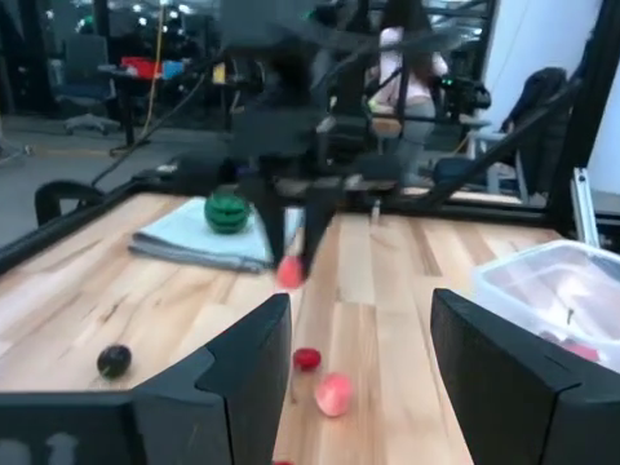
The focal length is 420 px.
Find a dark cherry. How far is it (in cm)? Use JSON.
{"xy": [114, 362], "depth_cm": 31.4}
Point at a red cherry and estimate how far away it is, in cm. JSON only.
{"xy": [306, 355], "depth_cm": 34.2}
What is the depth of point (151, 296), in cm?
43.1
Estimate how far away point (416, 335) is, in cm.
40.1
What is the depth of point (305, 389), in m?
0.325
